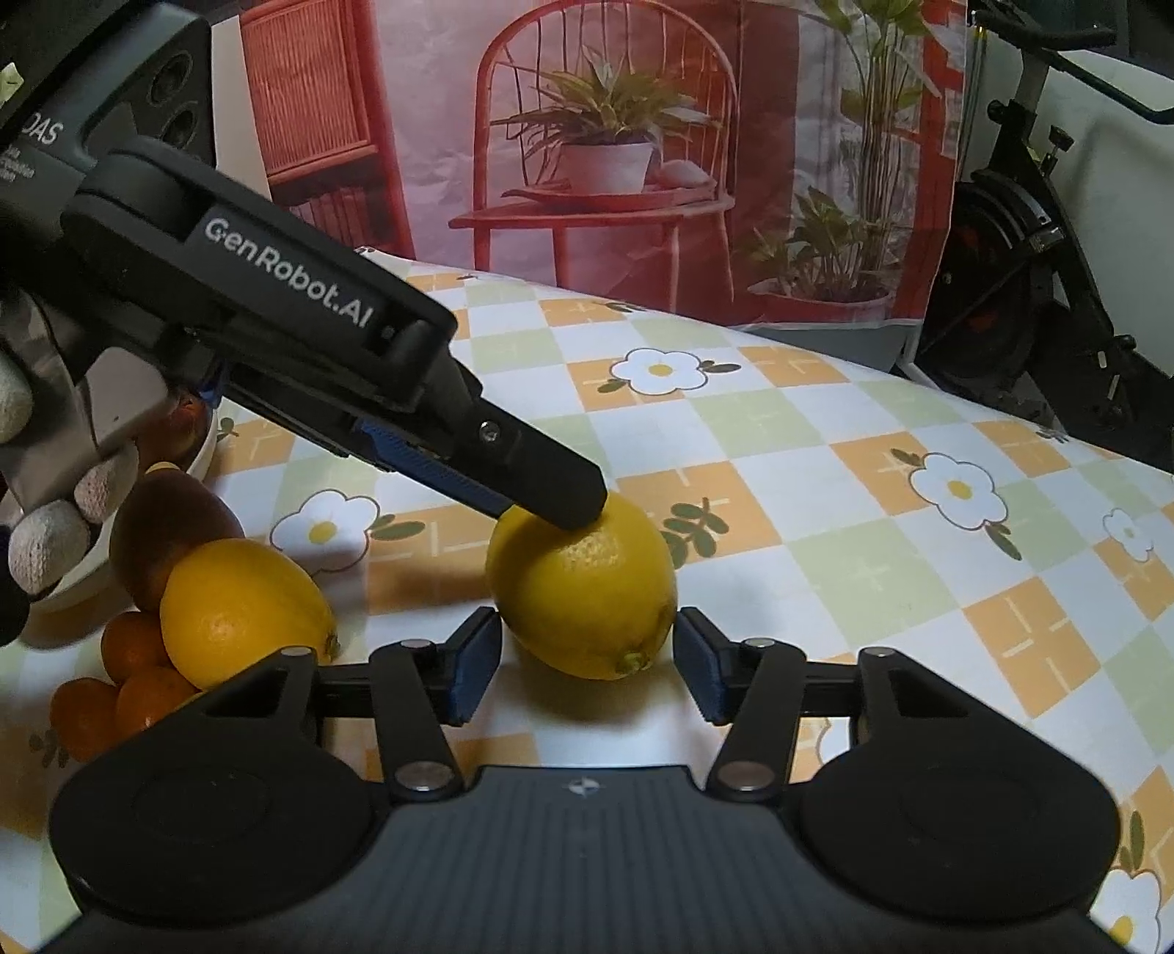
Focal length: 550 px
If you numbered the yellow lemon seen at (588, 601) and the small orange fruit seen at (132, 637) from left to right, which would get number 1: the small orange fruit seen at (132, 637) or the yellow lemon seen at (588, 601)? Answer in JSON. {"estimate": "the small orange fruit"}
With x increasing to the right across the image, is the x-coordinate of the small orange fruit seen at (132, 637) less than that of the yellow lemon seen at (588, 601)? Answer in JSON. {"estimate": "yes"}
